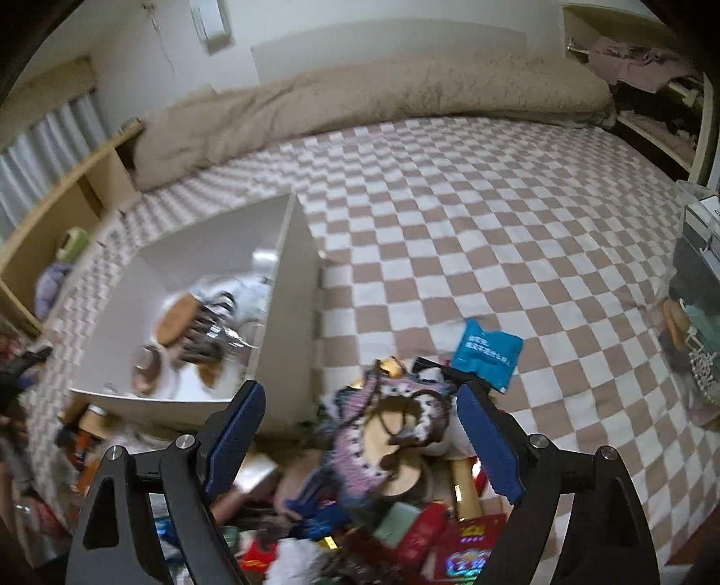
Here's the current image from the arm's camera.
| 3D distance between point column 350, row 151 and point column 326, row 535 | 29.5 inches |
| how much farther point column 350, row 151 is than point column 519, row 458 | 22.5 inches |
| straight-line distance point column 569, row 361 to point column 332, row 109 | 35.2 inches |
| range to point column 569, row 361 | 9.3 inches |
| closer: point column 332, row 109 or point column 382, row 537 | point column 382, row 537 |
| point column 326, row 535 camera distance | 6.7 inches |
